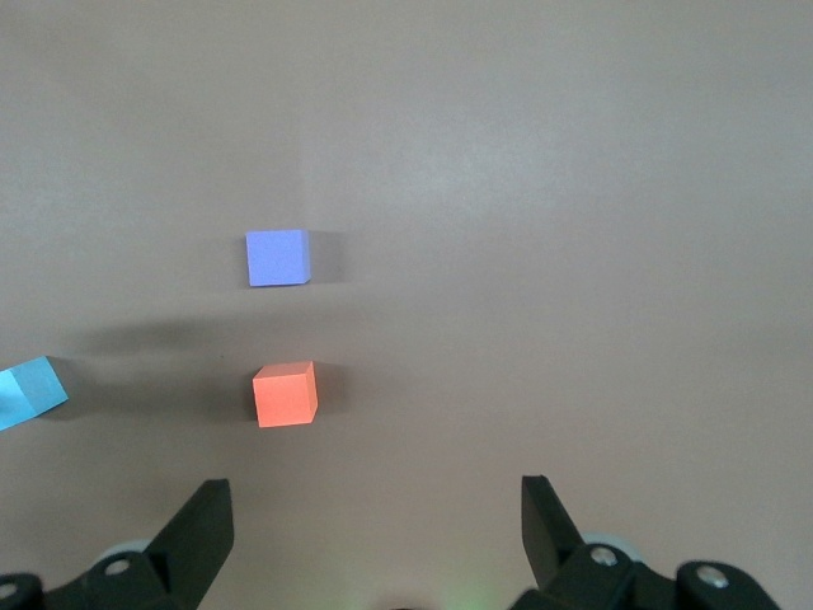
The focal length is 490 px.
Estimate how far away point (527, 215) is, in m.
0.616
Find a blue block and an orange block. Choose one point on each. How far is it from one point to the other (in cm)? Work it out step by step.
Blue block: at (277, 253), depth ≈ 54.7 cm
Orange block: at (286, 400), depth ≈ 57.5 cm
Difference across the image ≈ 16.9 cm
Depth difference = 57.5 - 54.7 = 2.8 cm
Distance = √(difference across the image² + depth difference²) = √(16.9² + 2.8²) = 17.1 cm
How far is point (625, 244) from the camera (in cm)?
62.8
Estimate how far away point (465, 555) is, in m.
0.688
